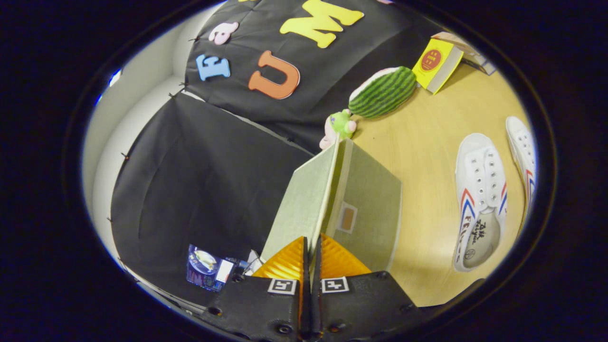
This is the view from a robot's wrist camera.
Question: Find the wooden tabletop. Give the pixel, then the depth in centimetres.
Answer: <427, 137>, 26.7 cm

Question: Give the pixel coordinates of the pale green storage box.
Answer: <370, 204>

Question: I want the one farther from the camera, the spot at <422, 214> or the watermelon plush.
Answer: the watermelon plush

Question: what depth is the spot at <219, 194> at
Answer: 84.8 cm

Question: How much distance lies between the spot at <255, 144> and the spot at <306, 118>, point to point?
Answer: 38.7 cm

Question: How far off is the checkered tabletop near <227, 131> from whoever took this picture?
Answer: can't see any checkered tabletop

